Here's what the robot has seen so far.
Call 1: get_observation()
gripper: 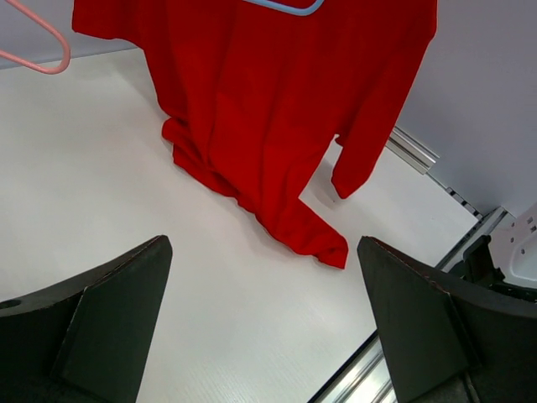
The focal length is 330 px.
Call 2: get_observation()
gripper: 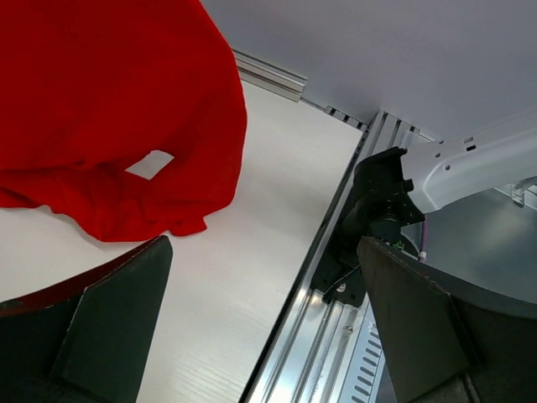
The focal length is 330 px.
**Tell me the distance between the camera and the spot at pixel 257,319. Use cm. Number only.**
38.2

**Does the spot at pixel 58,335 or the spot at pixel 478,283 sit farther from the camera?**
spot at pixel 478,283

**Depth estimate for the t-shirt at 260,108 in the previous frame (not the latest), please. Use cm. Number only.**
46.6

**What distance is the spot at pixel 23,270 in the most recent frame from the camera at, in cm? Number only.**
35.7

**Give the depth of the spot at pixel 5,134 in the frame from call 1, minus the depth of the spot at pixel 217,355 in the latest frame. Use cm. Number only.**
12.6

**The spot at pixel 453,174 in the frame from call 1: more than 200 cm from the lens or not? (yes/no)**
no

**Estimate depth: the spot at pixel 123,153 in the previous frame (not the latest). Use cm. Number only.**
51.2

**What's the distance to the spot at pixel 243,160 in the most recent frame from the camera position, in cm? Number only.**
50.9

